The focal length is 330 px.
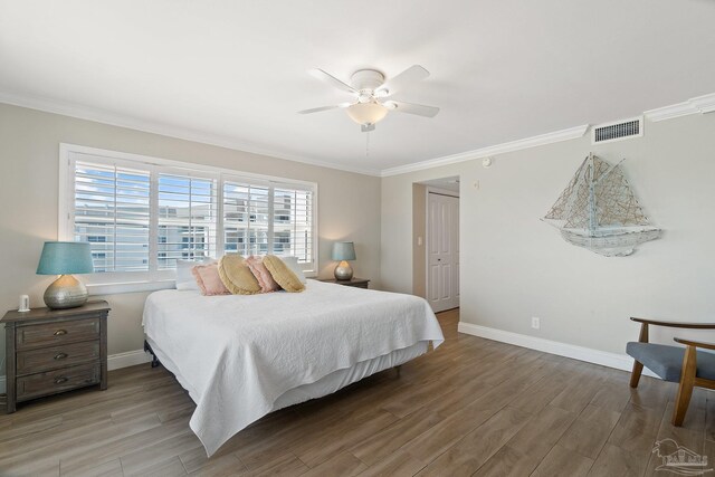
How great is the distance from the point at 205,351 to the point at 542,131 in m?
3.84

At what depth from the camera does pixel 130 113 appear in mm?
3145

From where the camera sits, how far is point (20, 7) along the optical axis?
5.66ft

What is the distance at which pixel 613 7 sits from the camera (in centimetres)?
170

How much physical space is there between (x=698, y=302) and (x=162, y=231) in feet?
16.7

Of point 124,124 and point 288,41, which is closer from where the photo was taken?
point 288,41

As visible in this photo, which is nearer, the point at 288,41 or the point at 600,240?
the point at 288,41

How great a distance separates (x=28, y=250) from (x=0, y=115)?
3.72 ft

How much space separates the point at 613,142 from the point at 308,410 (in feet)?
12.4

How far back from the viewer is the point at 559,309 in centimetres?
369

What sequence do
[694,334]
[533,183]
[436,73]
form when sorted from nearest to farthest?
1. [436,73]
2. [694,334]
3. [533,183]

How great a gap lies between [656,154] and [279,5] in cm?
349

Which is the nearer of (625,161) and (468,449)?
(468,449)

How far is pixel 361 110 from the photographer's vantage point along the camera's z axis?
2434mm

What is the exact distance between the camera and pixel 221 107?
3010 mm

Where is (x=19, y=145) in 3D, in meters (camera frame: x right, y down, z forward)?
(-2.87, -0.79, 2.80)

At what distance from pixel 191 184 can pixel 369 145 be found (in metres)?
2.14

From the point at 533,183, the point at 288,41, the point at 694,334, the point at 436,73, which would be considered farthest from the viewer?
the point at 533,183

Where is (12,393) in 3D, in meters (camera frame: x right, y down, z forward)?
(-2.49, 1.12, 2.38)

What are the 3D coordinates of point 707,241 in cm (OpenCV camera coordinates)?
(300, 3, 283)

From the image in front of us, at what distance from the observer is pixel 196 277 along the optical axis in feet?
10.9

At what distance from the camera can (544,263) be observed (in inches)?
149

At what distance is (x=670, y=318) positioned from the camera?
2988mm
